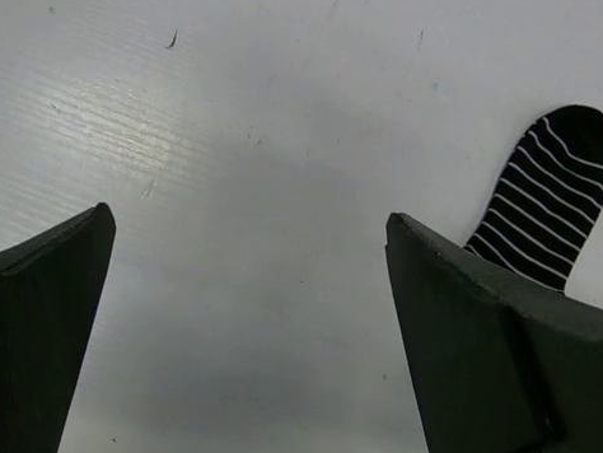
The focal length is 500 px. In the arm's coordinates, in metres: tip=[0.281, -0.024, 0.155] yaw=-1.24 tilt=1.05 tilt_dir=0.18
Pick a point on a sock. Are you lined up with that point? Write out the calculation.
Sock: pixel (547, 197)
Where the gripper would land if lowered straight down: (193, 228)
Offset right in the image ≈ 0.242 m
Offset up in the image ≈ 0.026 m
Image right, in the arm's axes = (cos(yaw), sin(yaw)) = (cos(-1.24), sin(-1.24)) = (0.325, -0.946)
Image up, in the arm's axes = (-sin(yaw), cos(yaw)) = (0.946, 0.325)
Move = offset right × image right + offset up × image up = 0.242 × (0.325, -0.946) + 0.026 × (0.946, 0.325) = (0.103, -0.220) m
Goal = tip + move = (0.281, -0.024) + (0.103, -0.220) = (0.384, -0.244) m
Length of the move = √(0.103² + (-0.220)²) = 0.243 m
Lined up (within 0.02 m)? 0.243 ≥ 0.02, so no
